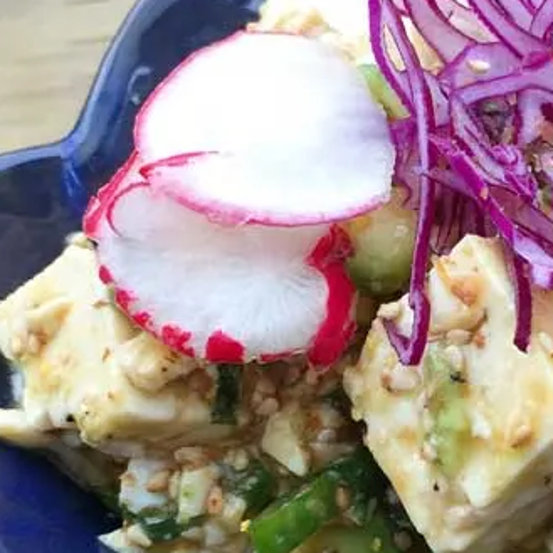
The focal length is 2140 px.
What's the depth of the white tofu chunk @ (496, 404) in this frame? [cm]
Around 24.7 centimeters
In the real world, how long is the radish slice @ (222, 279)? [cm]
Around 3.3 centimeters
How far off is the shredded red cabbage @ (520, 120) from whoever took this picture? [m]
Around 0.264 meters
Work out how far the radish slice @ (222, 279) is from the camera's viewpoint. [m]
Around 0.254 meters
